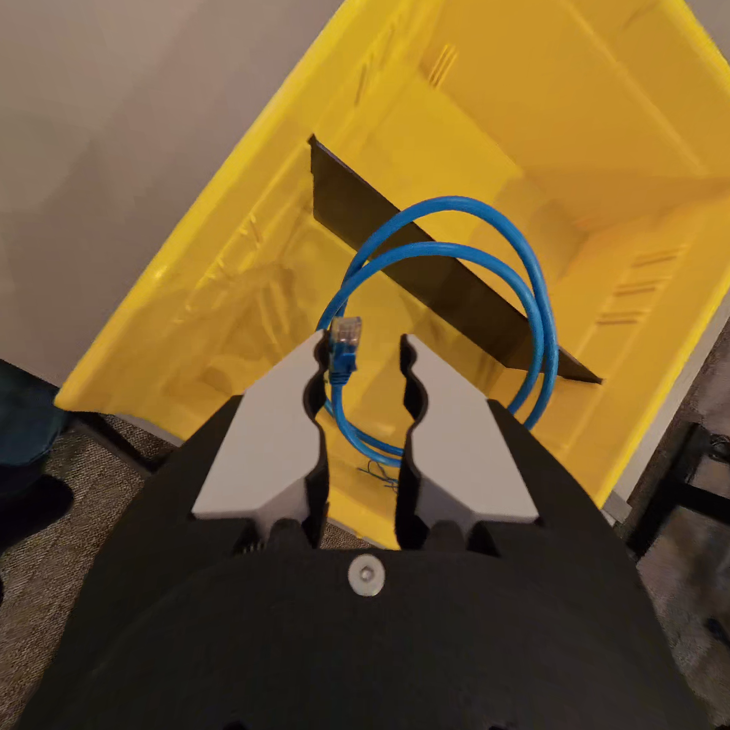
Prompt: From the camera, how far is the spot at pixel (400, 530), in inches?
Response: Approximately 6.7 in

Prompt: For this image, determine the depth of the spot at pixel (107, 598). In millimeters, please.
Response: Approximately 50 mm

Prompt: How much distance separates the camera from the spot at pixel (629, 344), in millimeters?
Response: Approximately 175 mm

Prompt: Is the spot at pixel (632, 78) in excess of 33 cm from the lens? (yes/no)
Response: No

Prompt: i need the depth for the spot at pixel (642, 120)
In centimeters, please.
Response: Approximately 17.4 cm

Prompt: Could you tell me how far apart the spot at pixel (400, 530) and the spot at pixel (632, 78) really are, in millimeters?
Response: Approximately 272 mm

